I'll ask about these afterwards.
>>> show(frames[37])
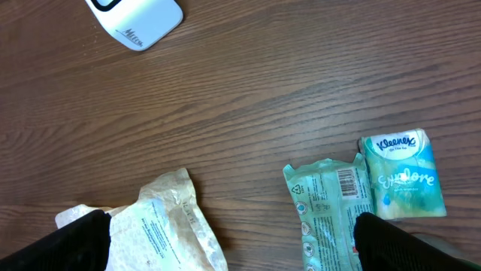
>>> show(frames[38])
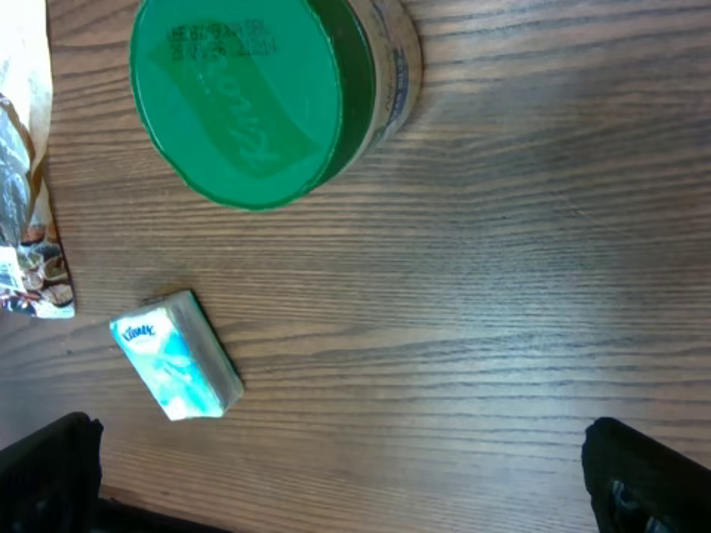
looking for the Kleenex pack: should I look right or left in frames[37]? Right
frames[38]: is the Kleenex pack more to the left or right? Left
